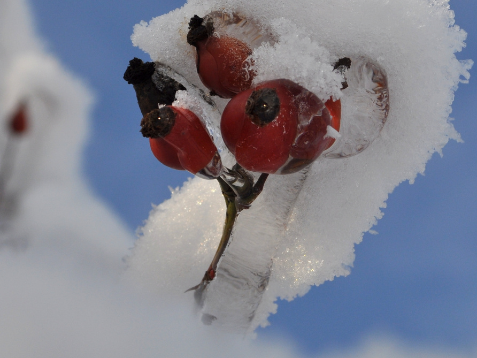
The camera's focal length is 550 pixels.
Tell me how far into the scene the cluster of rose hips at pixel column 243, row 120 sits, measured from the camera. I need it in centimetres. 6.2 centimetres.
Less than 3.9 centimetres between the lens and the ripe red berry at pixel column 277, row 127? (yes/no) No.
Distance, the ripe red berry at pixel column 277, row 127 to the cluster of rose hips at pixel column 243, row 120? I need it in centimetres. 0.4 centimetres.
